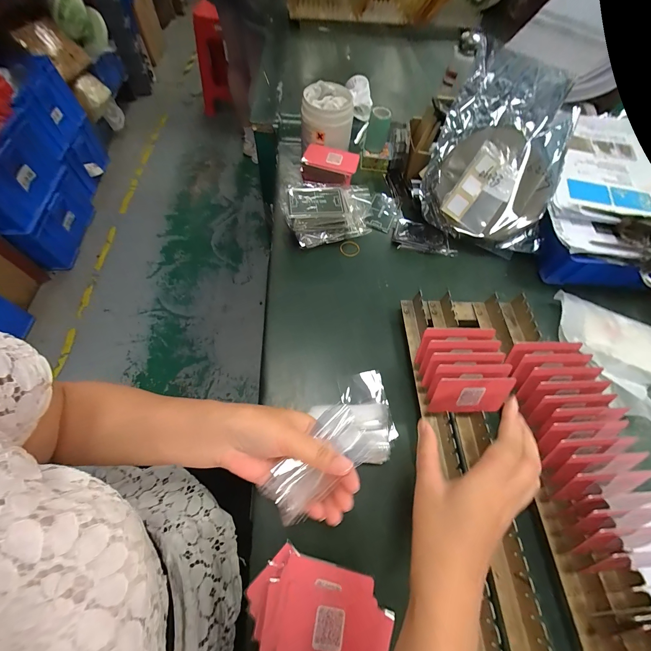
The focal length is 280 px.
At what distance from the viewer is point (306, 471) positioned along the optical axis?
0.255 meters

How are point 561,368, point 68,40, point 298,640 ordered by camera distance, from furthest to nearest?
point 68,40
point 561,368
point 298,640

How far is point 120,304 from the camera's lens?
4.121 ft

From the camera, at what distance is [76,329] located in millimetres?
1157

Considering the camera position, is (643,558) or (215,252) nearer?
(643,558)

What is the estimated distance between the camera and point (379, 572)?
294 millimetres

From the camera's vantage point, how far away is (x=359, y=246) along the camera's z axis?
0.478 metres

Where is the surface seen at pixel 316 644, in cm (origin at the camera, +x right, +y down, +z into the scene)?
(-0.8, 28.1, 25.0)

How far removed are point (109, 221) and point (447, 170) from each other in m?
1.639

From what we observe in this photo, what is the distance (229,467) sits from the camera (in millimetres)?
253

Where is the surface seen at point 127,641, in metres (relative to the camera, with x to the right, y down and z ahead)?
(-0.123, 0.197, 0.177)

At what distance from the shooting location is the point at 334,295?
44.3 cm

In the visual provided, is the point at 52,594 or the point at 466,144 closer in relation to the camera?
the point at 52,594

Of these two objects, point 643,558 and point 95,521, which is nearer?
point 95,521

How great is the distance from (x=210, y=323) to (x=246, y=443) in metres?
1.076

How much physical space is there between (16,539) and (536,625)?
0.392 m

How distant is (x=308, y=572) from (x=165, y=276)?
4.412 feet

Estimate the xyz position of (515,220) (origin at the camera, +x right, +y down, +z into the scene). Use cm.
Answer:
(30.5, -16.8, 45.7)

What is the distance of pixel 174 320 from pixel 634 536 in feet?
4.486

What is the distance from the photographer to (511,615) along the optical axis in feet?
0.864

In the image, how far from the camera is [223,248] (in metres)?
1.385

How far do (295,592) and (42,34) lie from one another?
91.28 inches

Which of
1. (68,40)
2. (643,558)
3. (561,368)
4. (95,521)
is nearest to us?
(95,521)
